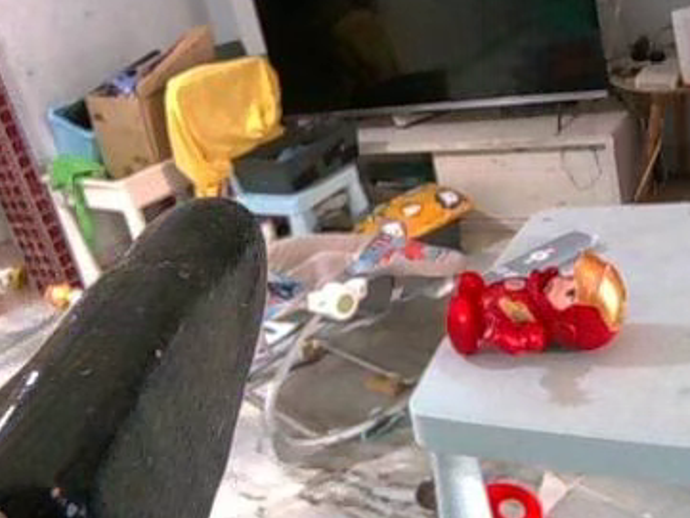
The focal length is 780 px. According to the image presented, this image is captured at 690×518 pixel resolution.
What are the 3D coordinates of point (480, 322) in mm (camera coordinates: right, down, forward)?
(143, 66, 817)

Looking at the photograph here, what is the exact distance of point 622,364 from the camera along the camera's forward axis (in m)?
0.776

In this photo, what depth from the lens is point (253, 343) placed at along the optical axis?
10.1 cm

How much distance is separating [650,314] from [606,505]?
480mm

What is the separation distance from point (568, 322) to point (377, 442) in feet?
2.548

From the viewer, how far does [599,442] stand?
0.708 meters

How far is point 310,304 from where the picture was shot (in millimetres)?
1426

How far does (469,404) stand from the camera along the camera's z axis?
79.4 cm

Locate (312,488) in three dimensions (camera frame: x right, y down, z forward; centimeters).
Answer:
(-5.2, 39.9, 142.6)

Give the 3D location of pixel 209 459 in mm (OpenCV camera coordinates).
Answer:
(-14, 21, 86)

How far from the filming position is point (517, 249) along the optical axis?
1.038m

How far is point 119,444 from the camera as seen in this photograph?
0.065 metres

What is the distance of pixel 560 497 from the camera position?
1232 millimetres

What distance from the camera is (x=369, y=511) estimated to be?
133.8 centimetres

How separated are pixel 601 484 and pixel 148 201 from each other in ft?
4.738

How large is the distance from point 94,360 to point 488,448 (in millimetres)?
750
